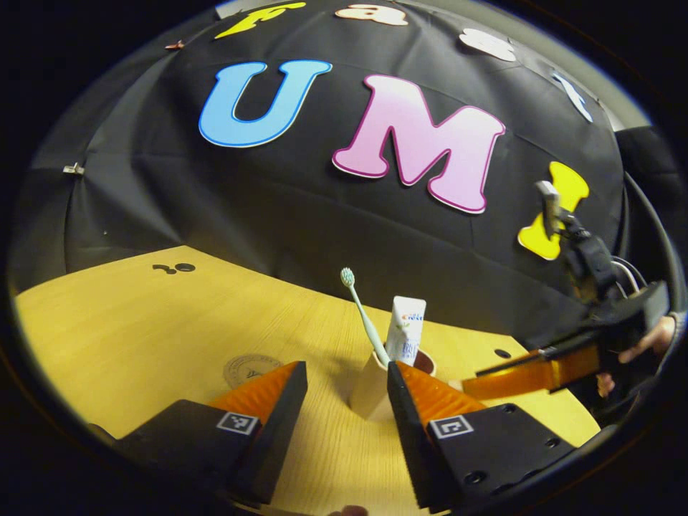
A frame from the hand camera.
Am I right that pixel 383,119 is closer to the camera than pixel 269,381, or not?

no

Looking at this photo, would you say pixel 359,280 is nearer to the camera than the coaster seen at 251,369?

no

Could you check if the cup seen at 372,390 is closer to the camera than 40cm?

yes

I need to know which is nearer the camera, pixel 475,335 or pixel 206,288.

pixel 206,288

